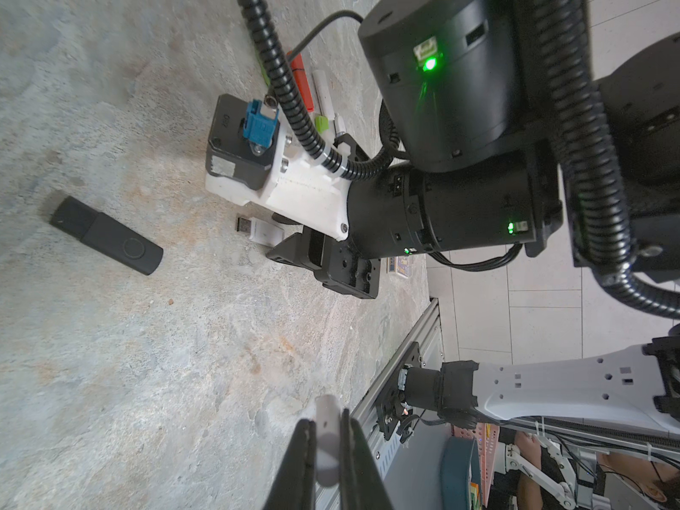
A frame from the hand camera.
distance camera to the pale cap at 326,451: 77mm.
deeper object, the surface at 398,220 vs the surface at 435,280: The surface at 435,280.
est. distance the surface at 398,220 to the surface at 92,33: 193mm.
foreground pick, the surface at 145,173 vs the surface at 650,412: The surface at 145,173.
